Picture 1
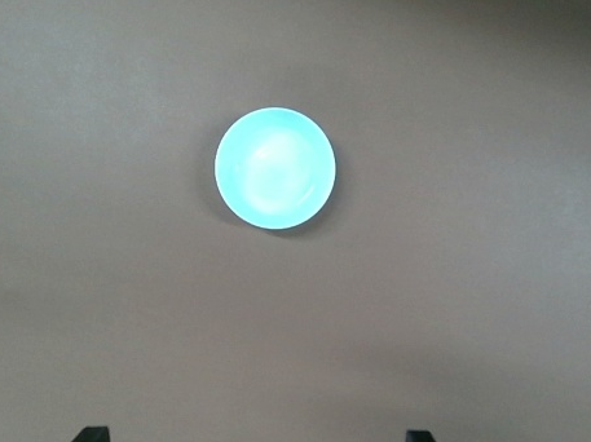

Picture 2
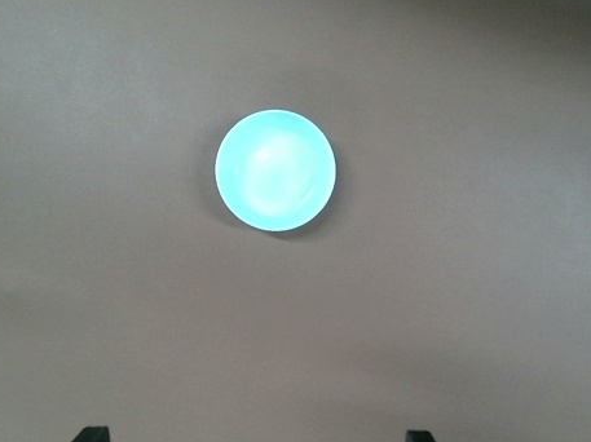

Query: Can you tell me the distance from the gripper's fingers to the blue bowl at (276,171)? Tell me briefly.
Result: roughly 399 millimetres
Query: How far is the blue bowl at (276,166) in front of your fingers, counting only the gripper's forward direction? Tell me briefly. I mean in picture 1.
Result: 384 millimetres more.
